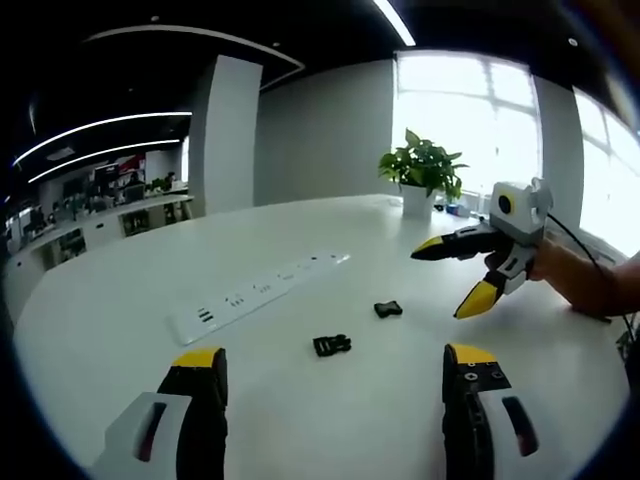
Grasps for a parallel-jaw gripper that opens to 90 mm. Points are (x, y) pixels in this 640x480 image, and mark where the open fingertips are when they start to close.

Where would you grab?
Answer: [[364, 320], [408, 304]]

